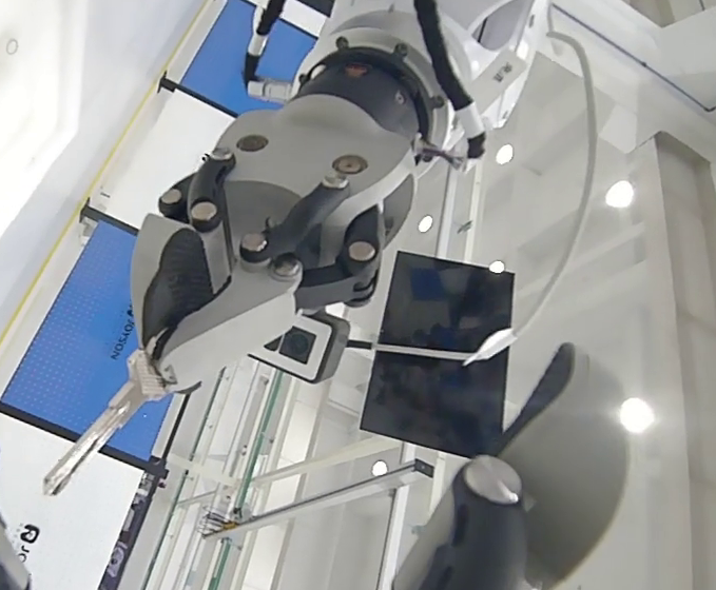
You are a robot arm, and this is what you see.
> Depth of pixel 94,121 from the viewer? Roughly is fine.
~2.7 m
> What's the straight distance from pixel 54,192 over to pixel 346,581? Roughly is fine.
~3.9 m
> Is pixel 54,192 or pixel 675,112 the nearer one?
pixel 54,192
> What's the camera depth reading for pixel 111,57? Roughly is fine.
~2.6 m
